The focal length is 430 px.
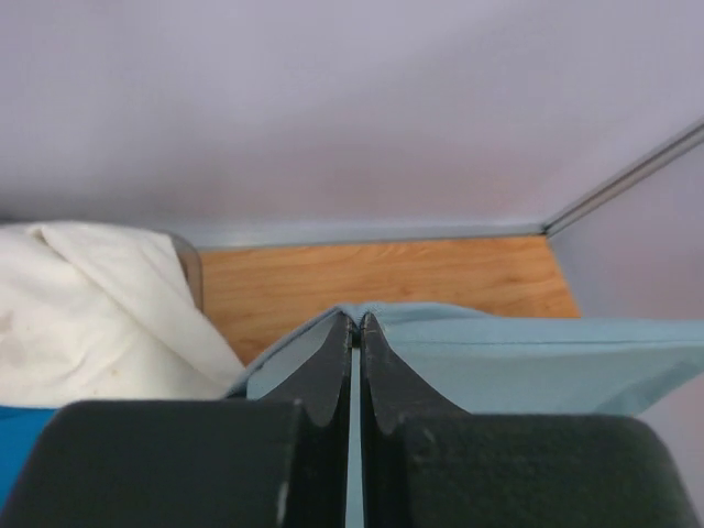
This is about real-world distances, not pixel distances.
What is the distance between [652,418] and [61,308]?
944mm

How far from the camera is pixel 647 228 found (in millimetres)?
795

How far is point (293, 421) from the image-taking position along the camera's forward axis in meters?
0.03

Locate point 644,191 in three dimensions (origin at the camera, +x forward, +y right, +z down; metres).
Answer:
(0.796, 0.533, -0.141)

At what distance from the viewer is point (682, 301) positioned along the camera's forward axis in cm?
75.3

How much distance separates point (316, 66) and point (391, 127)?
132 millimetres

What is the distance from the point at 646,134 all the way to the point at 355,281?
529 millimetres

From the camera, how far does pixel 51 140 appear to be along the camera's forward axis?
0.38 metres

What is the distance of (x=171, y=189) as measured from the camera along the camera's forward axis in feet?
1.59

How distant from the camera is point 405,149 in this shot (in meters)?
0.54

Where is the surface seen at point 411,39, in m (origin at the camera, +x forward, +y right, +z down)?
(0.386, 0.048, -0.207)

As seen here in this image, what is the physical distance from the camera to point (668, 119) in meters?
0.66

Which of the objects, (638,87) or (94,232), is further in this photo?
(638,87)

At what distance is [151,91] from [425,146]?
32.1cm

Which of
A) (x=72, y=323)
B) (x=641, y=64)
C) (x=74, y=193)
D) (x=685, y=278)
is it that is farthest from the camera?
(x=685, y=278)

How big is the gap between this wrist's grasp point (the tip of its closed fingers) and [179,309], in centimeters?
30.3

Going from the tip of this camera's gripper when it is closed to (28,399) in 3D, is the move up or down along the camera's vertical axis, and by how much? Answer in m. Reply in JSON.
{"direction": "down", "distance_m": 0.085}

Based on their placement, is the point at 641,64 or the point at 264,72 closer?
the point at 264,72

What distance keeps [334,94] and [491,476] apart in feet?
1.43

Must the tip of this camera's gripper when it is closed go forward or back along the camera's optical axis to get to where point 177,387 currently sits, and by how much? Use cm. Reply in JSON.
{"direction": "forward", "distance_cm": 22.9}

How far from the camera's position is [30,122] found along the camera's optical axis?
1.162ft

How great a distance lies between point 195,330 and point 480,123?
411 mm

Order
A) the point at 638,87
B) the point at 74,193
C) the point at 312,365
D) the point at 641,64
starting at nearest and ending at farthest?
the point at 312,365 → the point at 74,193 → the point at 641,64 → the point at 638,87

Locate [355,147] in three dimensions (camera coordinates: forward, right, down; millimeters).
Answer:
(511, -4, -142)

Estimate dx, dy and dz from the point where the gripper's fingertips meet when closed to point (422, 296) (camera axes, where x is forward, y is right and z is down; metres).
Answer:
(0.549, 0.104, 0.027)

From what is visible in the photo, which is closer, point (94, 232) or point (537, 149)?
point (94, 232)

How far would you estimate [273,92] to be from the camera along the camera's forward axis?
1.308 feet
